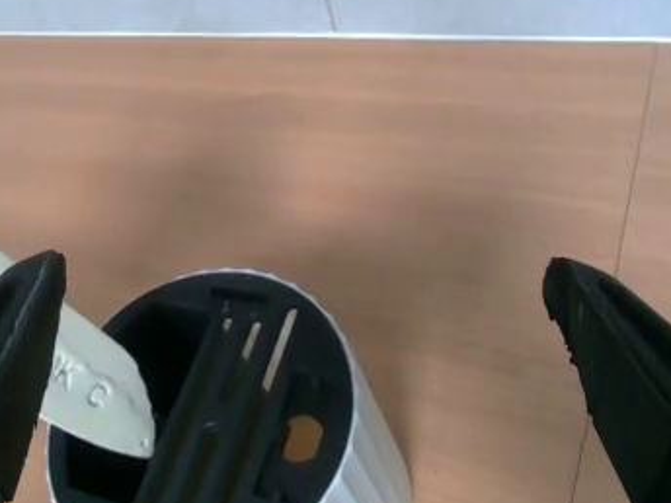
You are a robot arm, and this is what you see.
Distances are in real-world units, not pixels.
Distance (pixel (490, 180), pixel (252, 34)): 333 mm
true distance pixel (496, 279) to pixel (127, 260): 332 mm
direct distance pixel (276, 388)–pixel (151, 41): 619 mm
